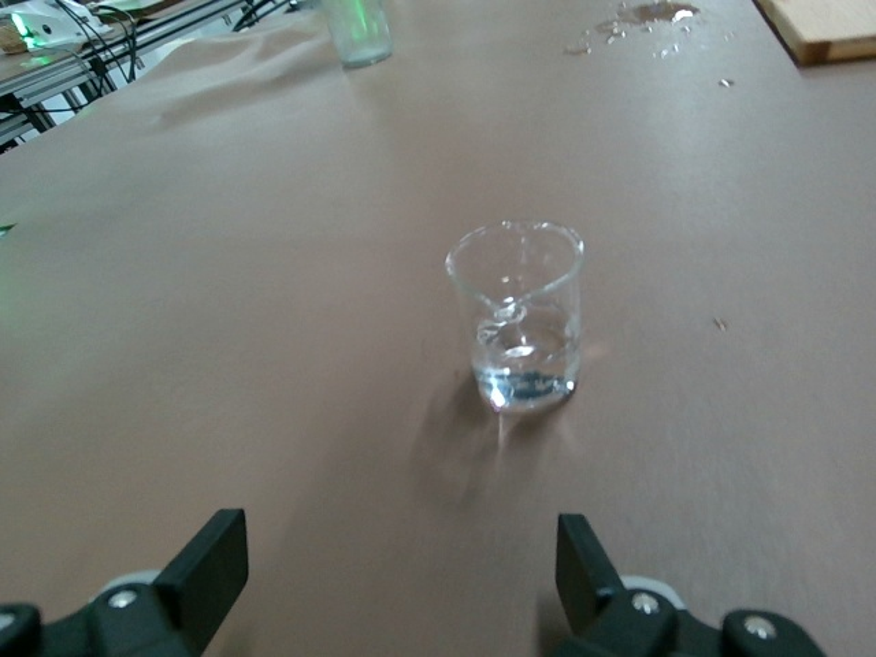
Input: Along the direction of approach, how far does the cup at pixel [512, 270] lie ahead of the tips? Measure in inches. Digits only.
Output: 4.8
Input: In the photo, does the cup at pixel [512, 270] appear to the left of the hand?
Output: Nope
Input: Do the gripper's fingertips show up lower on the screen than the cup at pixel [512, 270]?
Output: Yep
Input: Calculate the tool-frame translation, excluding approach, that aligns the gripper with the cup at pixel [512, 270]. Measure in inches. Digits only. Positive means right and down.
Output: [1.9, -3.1]
